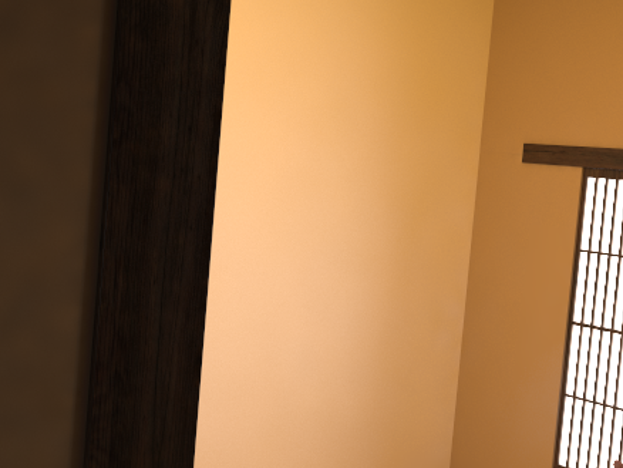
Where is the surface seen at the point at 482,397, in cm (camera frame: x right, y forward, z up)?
(96, 697, -91)

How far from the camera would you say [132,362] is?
1.96 m

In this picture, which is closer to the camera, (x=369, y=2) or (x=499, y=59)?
(x=369, y=2)

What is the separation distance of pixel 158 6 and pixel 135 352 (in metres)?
0.52

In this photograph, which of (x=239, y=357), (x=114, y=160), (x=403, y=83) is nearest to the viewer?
(x=114, y=160)

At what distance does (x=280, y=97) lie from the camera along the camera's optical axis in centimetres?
629

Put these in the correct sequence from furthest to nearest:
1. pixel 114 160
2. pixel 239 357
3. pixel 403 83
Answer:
pixel 403 83, pixel 239 357, pixel 114 160

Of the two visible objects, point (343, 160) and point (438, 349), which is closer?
point (343, 160)

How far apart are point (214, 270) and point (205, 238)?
13.7 feet

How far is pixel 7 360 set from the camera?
1.86 meters

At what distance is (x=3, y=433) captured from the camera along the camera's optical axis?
1.87 m

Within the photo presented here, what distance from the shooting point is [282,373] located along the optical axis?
21.1ft

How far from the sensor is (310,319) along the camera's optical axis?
651 centimetres

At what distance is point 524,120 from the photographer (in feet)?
22.3

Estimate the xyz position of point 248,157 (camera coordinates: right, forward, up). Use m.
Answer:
(-0.30, 6.21, 0.37)

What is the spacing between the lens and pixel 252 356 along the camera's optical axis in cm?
633

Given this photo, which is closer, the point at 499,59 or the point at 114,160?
the point at 114,160

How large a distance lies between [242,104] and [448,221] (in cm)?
148

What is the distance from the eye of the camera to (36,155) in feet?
6.09

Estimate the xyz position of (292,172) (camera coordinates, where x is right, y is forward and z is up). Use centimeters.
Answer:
(-9, 636, 30)

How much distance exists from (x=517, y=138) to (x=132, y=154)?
201 inches

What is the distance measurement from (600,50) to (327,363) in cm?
214

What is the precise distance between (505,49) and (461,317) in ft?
5.01
